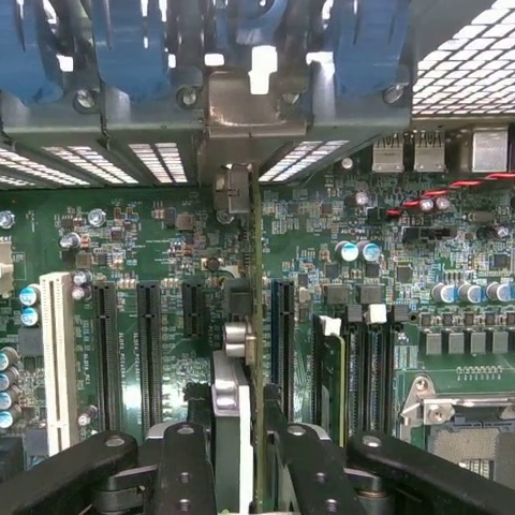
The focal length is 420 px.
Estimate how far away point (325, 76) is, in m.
0.082
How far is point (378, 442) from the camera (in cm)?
9.9
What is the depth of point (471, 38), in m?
0.091
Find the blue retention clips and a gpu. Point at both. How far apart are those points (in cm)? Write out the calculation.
Blue retention clips: at (124, 47), depth: about 6.9 cm
Gpu: at (238, 400), depth: about 13.1 cm
Difference across the image: about 8.1 cm
Depth difference = 13.1 - 6.9 = 6.2 cm
Total distance = sqrt(difference across the image^2 + depth difference^2) = sqrt(8.1^2 + 6.2^2) = 10.2 cm
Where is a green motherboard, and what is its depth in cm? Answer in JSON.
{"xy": [135, 248], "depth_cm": 19.4}
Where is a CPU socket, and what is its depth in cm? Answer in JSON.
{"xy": [479, 429], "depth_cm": 20.0}
